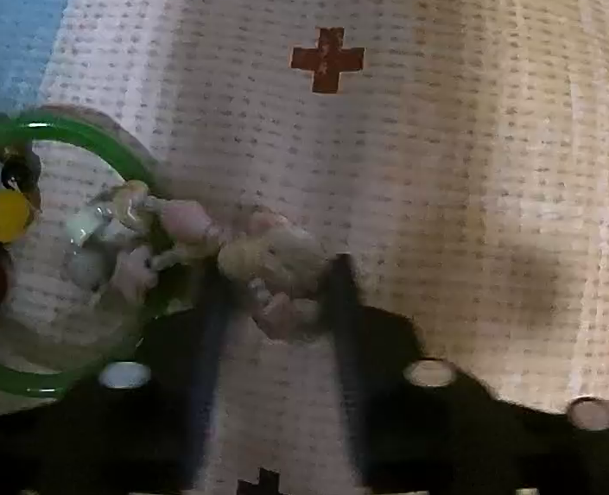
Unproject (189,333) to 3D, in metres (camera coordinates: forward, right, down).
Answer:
(0.094, -0.020, 0.016)

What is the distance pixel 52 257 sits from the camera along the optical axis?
13.2cm

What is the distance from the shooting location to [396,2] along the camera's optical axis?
0.14 metres

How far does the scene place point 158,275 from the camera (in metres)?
0.12

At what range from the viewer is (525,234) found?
13.0 centimetres

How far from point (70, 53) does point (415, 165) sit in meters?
0.10

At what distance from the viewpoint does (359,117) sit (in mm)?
133

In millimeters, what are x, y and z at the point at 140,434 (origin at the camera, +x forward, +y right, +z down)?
(73, -23, 28)

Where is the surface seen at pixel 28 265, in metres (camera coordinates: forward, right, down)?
(0.132, -0.075, 0.007)

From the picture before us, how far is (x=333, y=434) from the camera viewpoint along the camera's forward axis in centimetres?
12.4

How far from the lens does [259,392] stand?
0.12m

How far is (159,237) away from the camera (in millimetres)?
126

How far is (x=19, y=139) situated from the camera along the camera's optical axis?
0.414 ft

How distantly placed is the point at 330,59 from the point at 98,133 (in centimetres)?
6.5

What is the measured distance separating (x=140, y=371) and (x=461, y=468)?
0.05 metres

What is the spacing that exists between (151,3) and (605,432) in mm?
153

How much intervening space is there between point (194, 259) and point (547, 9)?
0.407 feet

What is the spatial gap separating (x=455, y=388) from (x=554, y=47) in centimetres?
10.7
